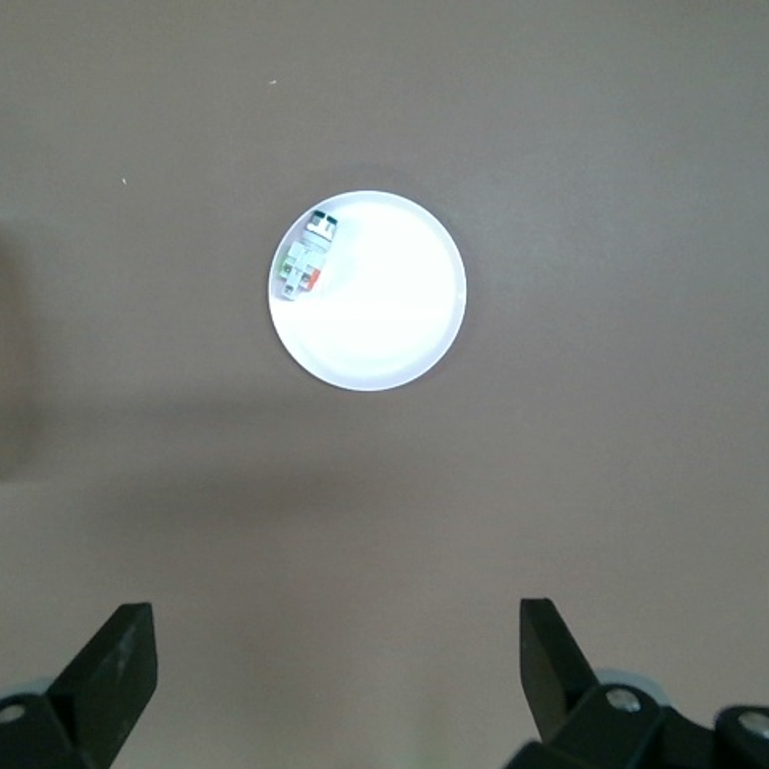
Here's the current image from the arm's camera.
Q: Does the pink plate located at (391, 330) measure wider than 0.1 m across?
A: Yes
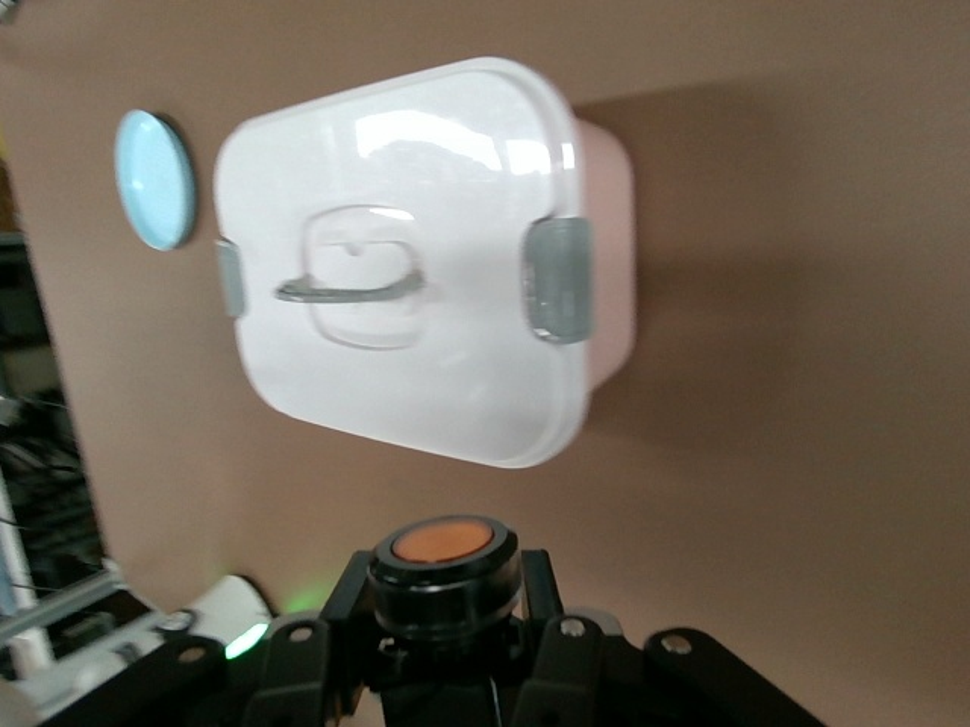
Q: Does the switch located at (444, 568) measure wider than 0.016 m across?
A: Yes
